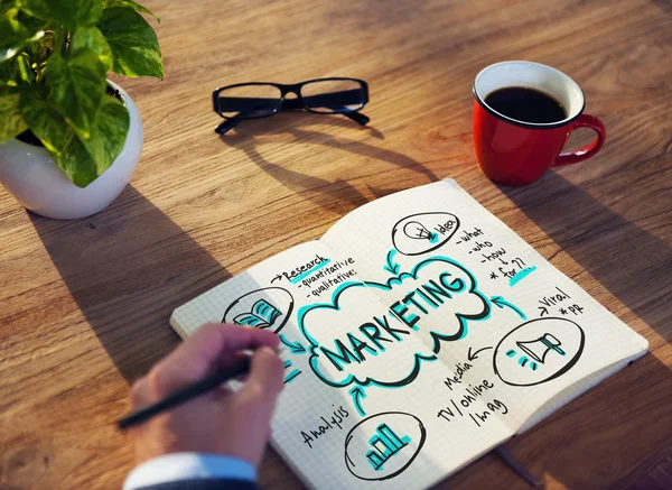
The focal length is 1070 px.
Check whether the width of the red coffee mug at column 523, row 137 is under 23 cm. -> Yes.
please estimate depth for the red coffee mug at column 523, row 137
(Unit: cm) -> Roughly 89.5 cm from the viewpoint.
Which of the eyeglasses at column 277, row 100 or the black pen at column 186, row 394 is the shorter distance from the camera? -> Pretty sure it's the black pen.
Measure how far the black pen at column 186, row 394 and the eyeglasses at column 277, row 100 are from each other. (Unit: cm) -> 39.5 cm or so.
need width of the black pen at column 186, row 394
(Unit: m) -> Somewhere near 0.008 m.
